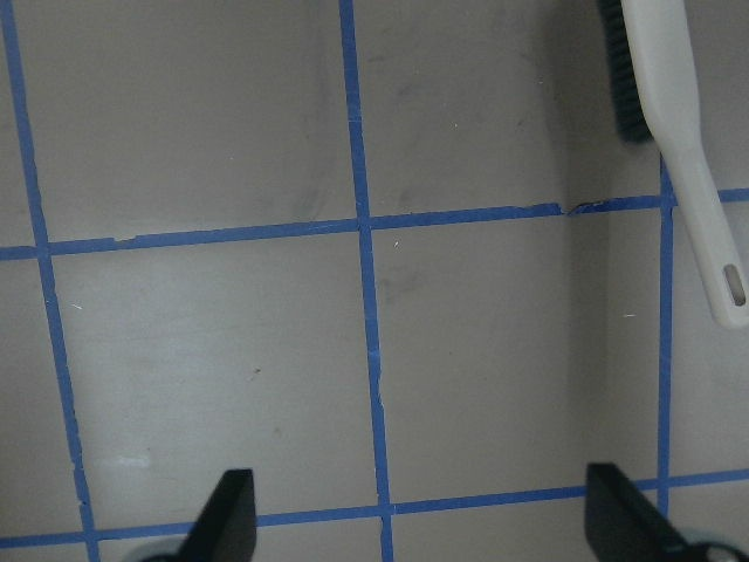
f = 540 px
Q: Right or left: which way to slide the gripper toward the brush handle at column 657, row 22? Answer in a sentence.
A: Relative to the end effector, the brush handle at column 657, row 22 falls on the right.
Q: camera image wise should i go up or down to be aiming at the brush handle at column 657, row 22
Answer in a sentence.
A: To point right at the brush handle at column 657, row 22, the image-frame shift for the gripper is up.
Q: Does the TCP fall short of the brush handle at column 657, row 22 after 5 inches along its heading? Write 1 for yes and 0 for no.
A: 1
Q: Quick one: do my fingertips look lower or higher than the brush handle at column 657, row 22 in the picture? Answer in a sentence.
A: In the picture, the fingertips appear lower than the brush handle at column 657, row 22.
